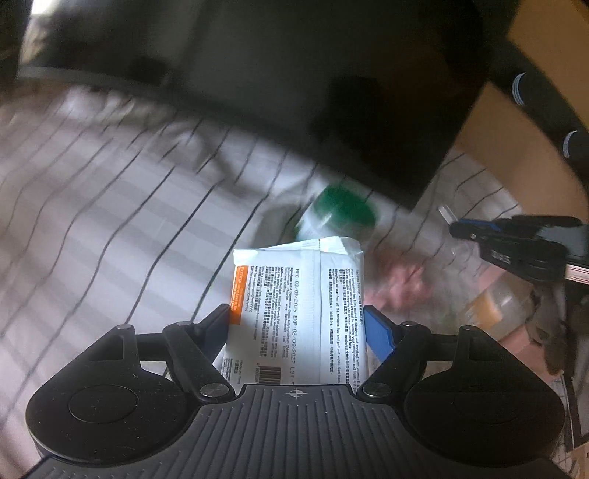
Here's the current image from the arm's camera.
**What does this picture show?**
A black two-fingered gripper holds a container with a white printed label over a pale surface with dark lines, with a green object, a blurry pink item and another robotic gripper behind it.

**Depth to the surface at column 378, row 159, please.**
about 11.4 inches

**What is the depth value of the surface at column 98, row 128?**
about 10.8 inches

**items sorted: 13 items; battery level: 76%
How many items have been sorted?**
13 items have been sorted.

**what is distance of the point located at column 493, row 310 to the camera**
about 11.1 inches

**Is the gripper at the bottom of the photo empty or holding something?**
Holding something

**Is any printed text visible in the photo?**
Yes, on the white label.

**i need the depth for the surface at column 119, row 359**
about 2.6 inches

